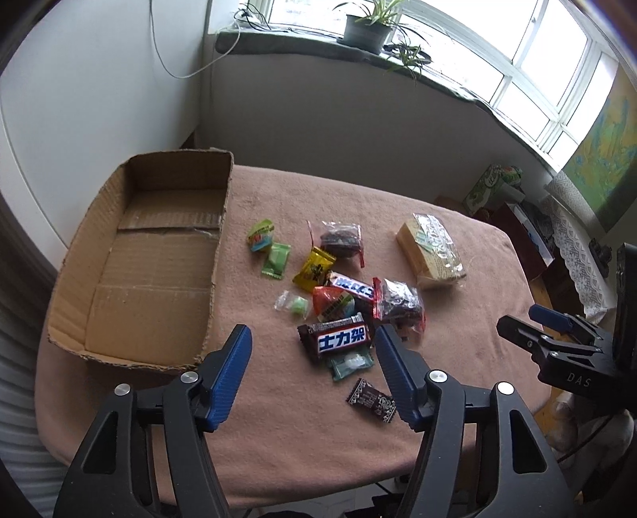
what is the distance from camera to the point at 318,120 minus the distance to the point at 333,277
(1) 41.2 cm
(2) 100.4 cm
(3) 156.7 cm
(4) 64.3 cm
(1) 41.2 cm
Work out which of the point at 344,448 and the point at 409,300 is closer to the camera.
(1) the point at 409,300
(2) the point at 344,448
(2) the point at 344,448
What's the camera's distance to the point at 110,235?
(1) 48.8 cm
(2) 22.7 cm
(2) 22.7 cm
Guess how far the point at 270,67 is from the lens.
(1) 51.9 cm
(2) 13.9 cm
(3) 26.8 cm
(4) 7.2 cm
(1) 51.9 cm
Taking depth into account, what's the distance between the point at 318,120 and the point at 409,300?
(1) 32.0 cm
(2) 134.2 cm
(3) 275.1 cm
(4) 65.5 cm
(4) 65.5 cm
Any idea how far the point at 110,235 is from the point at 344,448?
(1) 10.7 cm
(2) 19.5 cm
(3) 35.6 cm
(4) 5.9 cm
(3) 35.6 cm
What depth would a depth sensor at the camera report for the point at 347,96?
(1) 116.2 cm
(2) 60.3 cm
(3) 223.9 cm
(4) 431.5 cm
(2) 60.3 cm
